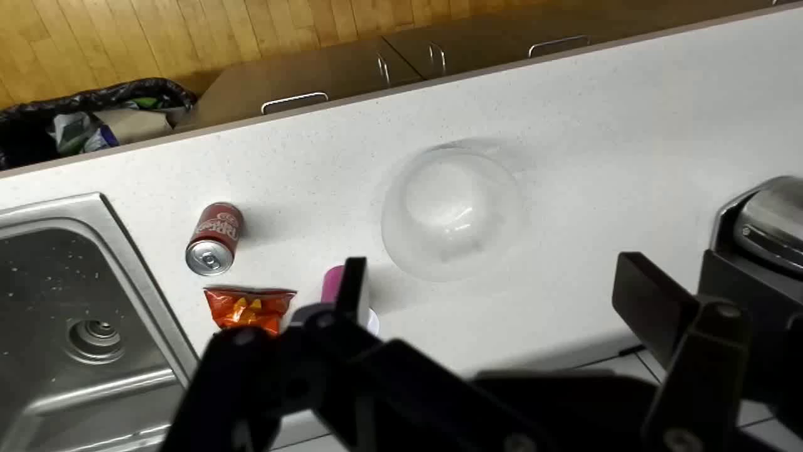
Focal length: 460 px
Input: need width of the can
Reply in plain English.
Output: About 2.1 inches across.
